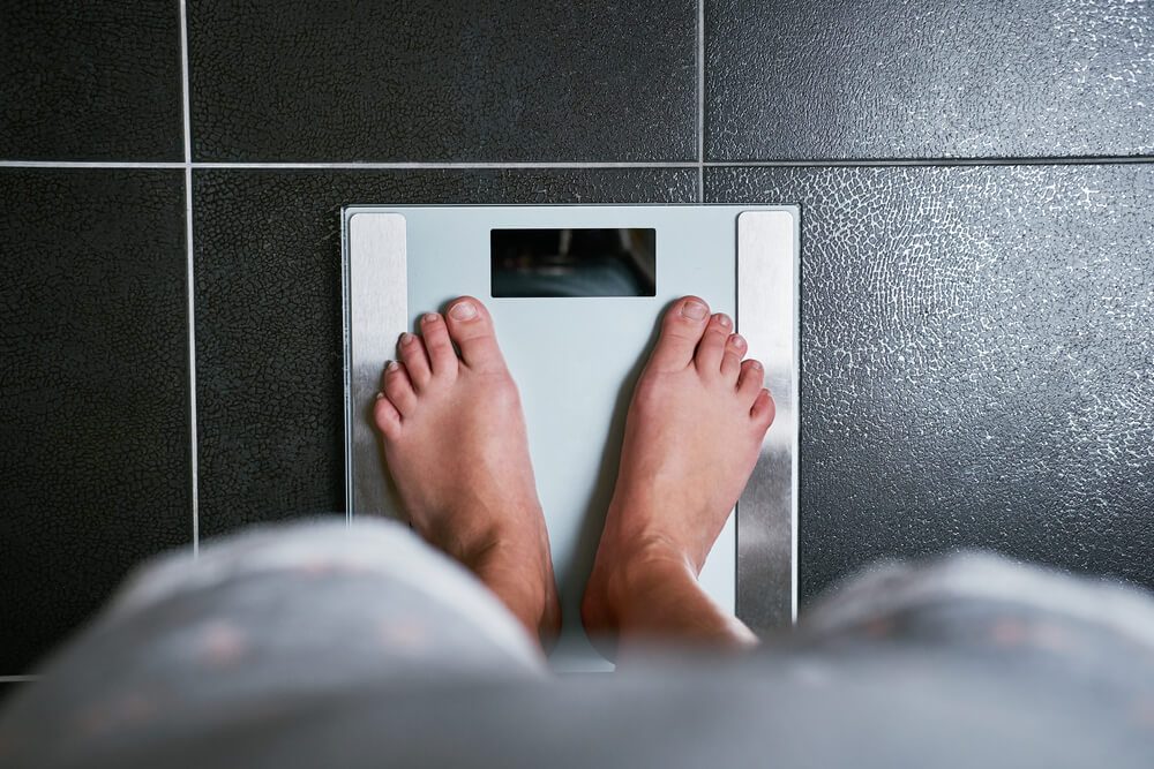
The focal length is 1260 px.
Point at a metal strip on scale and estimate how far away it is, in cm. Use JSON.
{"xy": [781, 438], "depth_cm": 84.7}
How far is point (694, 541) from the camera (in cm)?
84.2
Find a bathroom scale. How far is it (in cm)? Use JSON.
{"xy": [587, 357], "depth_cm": 83.7}
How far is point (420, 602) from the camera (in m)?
0.44
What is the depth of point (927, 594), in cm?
44.1
